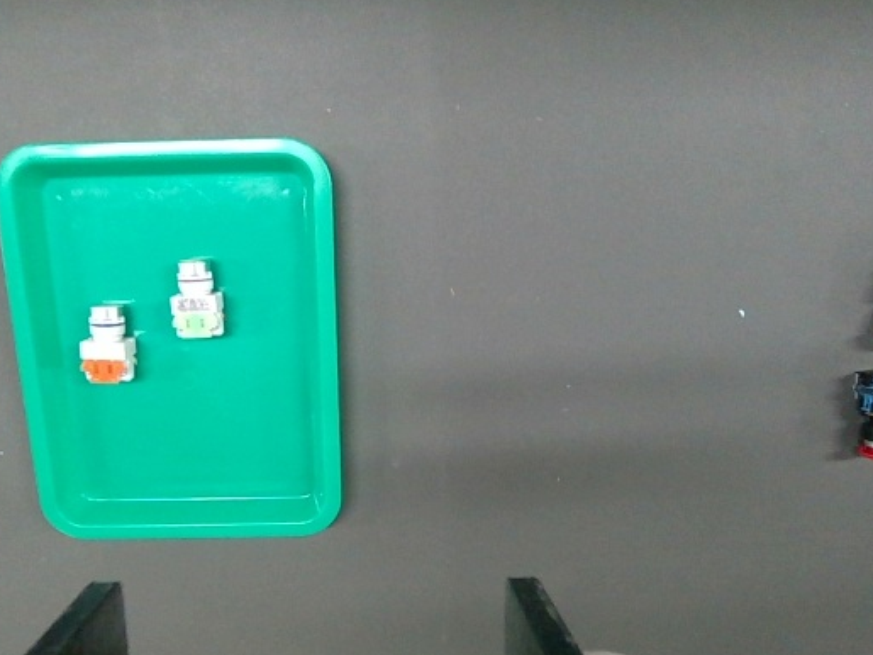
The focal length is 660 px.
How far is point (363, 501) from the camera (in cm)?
60.0
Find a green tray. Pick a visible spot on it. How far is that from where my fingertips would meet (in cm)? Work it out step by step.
Where the fingertips would meet: at (318, 624), depth ≈ 16.4 cm
Green tray: at (216, 445), depth ≈ 58.8 cm
Forward = object depth − fingertip depth = 58.8 − 16.4 = 42.4 cm
Right of the fingertips ≈ -11.8 cm
Down from the fingertips ≈ 0.0 cm
Total distance = √(forward² + right² + down²) = √(42.4² + (-11.8)² + 0.0²) = 44.0 cm
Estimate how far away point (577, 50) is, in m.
0.51
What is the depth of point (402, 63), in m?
0.51
